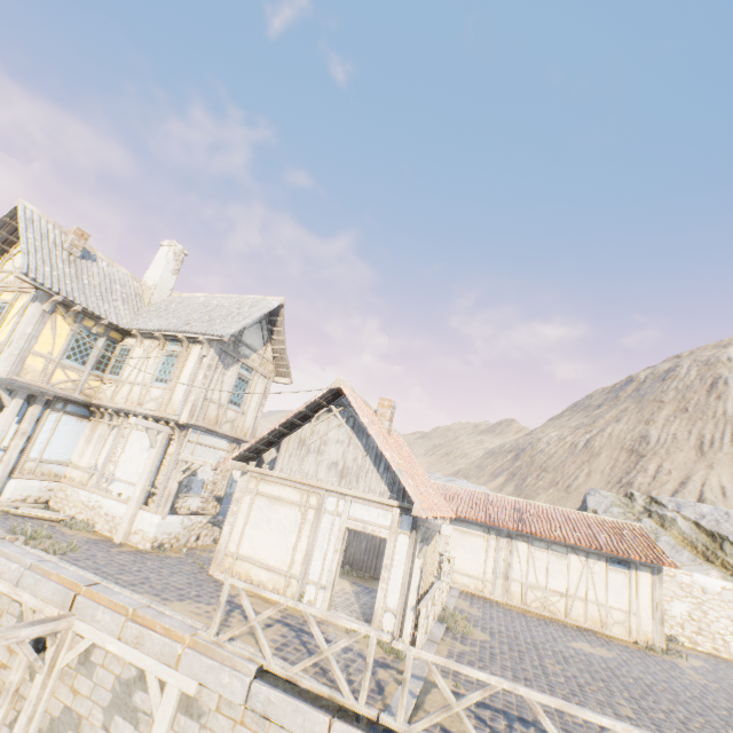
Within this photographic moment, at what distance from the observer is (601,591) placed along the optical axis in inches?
588

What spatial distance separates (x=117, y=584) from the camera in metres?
8.34

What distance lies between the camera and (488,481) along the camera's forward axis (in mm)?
66562

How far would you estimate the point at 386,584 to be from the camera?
9.09 metres

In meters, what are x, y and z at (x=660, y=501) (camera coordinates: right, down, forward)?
(19.64, 9.00, 24.50)

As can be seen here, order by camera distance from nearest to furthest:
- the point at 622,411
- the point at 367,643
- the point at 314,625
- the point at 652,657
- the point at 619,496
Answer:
the point at 314,625, the point at 367,643, the point at 652,657, the point at 619,496, the point at 622,411

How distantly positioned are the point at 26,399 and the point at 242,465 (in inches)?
341

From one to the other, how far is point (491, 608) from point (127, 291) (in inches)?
786

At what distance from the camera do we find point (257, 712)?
5.70 metres

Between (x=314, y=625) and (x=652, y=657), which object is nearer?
(x=314, y=625)

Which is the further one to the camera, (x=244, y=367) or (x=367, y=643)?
(x=244, y=367)

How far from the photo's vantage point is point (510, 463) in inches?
2726

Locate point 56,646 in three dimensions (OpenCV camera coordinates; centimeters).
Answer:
(-588, 531, 695)

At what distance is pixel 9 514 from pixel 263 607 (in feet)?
30.7

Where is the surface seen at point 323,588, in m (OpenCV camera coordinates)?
(-1.11, 5.74, 9.48)

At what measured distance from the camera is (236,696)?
5.87 metres

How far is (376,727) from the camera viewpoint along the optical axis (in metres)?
5.45

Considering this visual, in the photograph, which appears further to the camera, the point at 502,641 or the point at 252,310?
the point at 252,310

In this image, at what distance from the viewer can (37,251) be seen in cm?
1238

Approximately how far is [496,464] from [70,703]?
74.2 metres

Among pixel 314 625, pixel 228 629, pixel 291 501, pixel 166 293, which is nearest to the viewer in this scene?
pixel 314 625

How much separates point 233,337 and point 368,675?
11.7 metres

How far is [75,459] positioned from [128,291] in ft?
23.6
